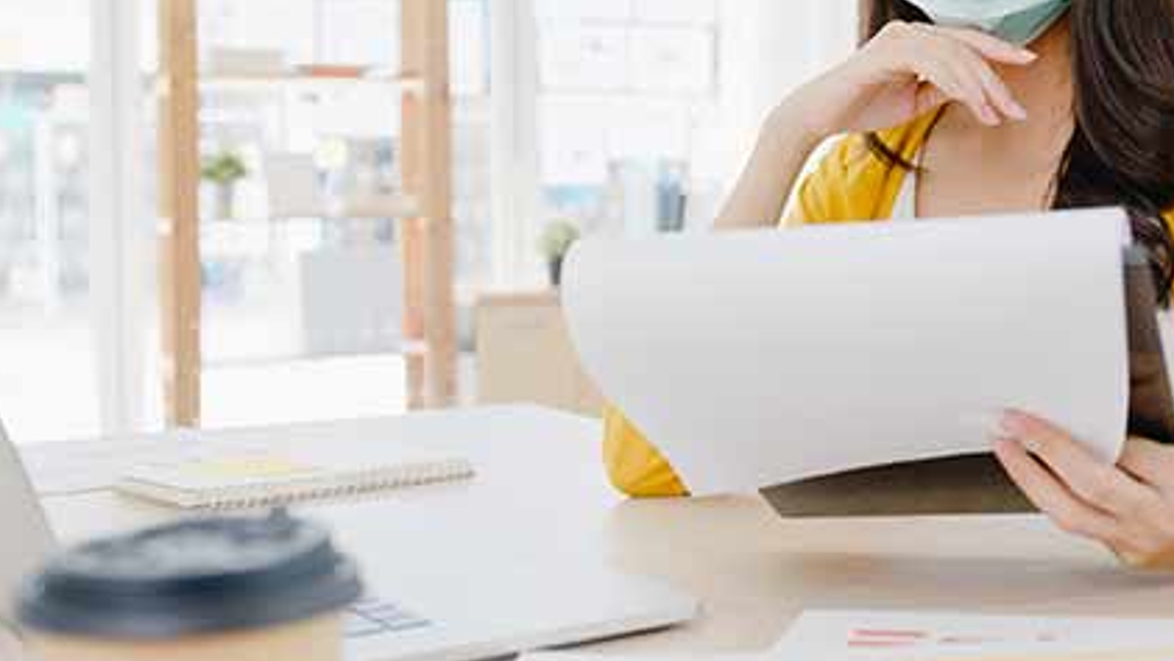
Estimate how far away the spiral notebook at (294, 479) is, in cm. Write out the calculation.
Edge pixels: (120, 493), (469, 461)
Real span: about 30.8 cm
Apparent span = sqrt((469 - 120)^2 + (493 - 461)^2) = 350 px
Focal length: about 1610 px
Distance from the camera = focal length * real span / apparent span = 1610 * 30.8 / 350 = 141.7 cm
